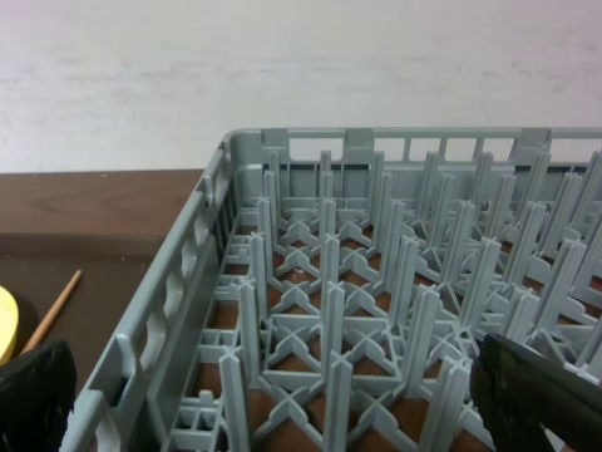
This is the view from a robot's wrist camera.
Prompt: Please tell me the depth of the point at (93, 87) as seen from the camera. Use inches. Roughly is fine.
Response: 21 inches

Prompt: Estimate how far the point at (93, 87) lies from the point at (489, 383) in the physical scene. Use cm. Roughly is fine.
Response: 60 centimetres

